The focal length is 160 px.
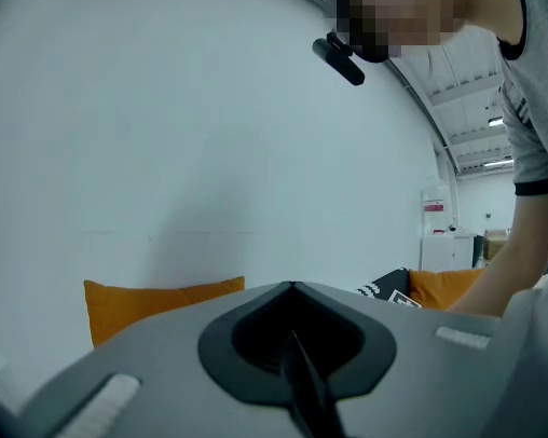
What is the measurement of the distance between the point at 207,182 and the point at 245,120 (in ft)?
0.82

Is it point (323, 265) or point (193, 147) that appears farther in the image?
point (323, 265)

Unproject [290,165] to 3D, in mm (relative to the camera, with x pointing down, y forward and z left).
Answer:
(-192, 563, -59)

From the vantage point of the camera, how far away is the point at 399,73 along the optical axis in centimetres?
115.4

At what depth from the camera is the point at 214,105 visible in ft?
1.46

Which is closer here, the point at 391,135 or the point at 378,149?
the point at 378,149

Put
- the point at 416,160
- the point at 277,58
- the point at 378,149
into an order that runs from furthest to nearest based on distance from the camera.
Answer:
the point at 416,160 > the point at 378,149 > the point at 277,58

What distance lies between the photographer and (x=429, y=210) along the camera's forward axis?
1062 millimetres

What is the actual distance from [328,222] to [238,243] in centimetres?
36.1

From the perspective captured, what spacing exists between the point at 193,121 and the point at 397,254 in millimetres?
1275

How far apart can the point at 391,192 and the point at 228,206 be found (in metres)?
0.97

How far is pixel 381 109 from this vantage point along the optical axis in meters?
0.91

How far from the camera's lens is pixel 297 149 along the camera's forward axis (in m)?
0.57

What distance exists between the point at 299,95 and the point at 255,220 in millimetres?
565

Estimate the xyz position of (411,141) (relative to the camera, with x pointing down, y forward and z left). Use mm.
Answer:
(-726, 1145, -1303)

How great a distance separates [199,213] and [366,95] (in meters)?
1.22

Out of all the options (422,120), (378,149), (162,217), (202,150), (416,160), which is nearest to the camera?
(162,217)

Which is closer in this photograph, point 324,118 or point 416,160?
point 324,118

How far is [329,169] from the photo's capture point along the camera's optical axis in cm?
64.2

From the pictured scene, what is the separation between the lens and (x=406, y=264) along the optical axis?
97.0cm

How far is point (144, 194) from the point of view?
0.37 meters

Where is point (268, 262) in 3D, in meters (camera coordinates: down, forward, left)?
(0.141, 0.518, 0.020)

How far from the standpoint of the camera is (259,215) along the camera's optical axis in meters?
0.51
